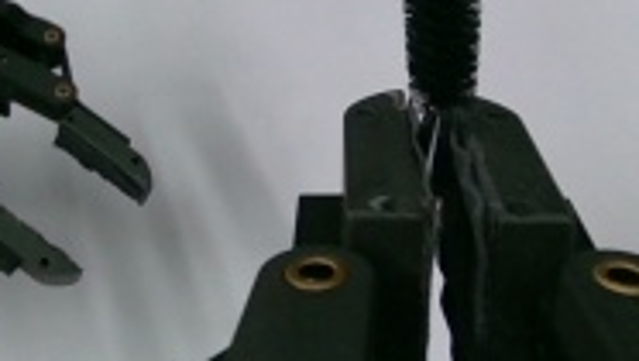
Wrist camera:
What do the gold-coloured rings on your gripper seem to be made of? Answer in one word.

Metal

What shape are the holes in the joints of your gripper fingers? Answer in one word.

Round

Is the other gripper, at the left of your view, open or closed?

Open

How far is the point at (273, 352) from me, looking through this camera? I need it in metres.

Around 0.062 meters.

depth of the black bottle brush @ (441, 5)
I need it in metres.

Somewhere near 0.094 meters.

